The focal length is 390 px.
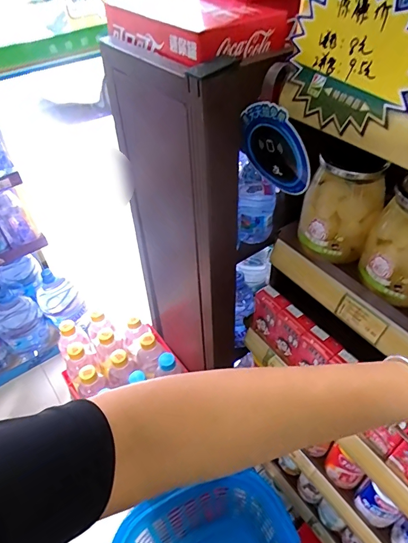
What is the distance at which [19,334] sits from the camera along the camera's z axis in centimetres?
156.0

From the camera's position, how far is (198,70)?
379mm

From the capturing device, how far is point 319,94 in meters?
0.379

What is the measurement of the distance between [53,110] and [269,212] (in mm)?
1875

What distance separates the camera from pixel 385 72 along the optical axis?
1.068ft

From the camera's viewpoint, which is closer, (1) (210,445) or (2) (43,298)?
(1) (210,445)

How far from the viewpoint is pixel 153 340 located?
742mm

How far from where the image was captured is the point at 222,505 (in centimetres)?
97.5

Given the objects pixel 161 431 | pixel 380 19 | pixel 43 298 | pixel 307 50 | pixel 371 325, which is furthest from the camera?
pixel 43 298

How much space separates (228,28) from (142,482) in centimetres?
41.5

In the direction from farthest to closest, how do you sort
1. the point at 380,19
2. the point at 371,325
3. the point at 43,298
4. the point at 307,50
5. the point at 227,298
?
the point at 43,298, the point at 227,298, the point at 371,325, the point at 307,50, the point at 380,19

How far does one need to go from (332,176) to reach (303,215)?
2.84 inches

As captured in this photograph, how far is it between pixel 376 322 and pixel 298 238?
0.156 meters

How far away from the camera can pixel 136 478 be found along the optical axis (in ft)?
0.917

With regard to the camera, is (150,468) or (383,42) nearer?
(150,468)

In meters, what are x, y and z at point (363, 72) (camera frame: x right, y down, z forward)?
(0.141, -0.176, 0.342)

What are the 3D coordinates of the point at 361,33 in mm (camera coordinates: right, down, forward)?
(135, -204, 330)

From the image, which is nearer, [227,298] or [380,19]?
[380,19]

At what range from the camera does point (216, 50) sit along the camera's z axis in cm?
39.2

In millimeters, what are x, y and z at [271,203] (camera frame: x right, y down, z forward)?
(106, -107, 608)

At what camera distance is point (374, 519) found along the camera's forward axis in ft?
2.049

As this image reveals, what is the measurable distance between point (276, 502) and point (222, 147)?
63.9 cm

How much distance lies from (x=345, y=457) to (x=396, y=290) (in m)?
0.316
